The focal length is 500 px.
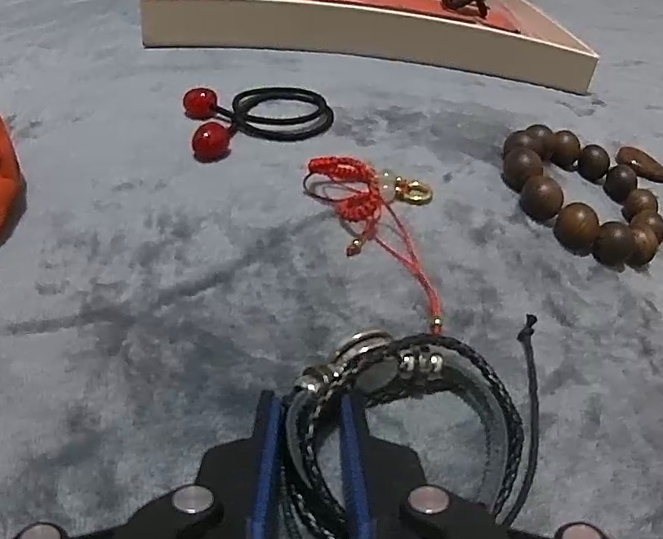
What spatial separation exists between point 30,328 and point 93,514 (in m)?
0.065

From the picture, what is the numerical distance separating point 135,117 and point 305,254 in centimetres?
12.3

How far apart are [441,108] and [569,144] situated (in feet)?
0.246

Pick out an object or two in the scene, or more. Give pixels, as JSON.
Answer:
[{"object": "red cord charm", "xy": [369, 189]}, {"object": "wooden bead bracelet", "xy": [579, 193]}, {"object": "black braided leather bracelet", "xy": [421, 389]}]

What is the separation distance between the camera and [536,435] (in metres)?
0.134

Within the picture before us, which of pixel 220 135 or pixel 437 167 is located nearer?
pixel 220 135

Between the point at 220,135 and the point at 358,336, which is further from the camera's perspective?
the point at 220,135

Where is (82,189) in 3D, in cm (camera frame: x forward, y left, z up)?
(18.3, 9.9, 3.3)

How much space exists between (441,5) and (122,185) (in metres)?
0.413

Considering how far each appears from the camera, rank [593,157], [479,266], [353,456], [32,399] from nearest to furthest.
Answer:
1. [353,456]
2. [32,399]
3. [479,266]
4. [593,157]

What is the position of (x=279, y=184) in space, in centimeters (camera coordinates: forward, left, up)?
(19.5, 2.0, 3.4)

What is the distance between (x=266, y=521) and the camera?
7.4 cm

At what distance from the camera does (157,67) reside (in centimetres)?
26.8

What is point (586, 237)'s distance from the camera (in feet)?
0.637

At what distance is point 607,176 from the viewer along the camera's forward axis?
0.245m

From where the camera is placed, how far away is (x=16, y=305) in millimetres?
140

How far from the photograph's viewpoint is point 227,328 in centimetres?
14.4

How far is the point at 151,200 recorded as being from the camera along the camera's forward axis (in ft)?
0.593
